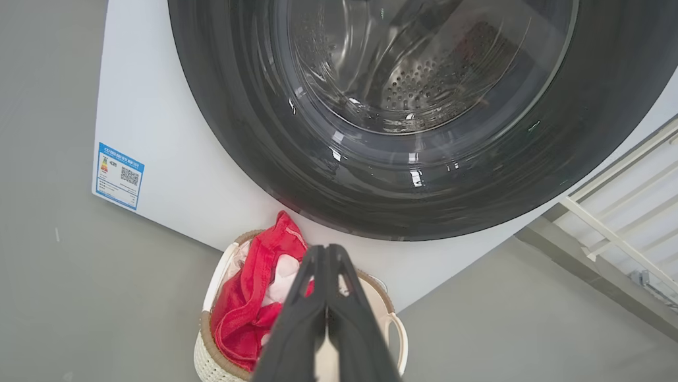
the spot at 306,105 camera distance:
16.8 inches
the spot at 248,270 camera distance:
18.7 inches
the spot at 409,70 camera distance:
16.4 inches
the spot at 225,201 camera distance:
20.7 inches
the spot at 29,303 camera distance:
16.1 inches
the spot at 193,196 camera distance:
20.9 inches
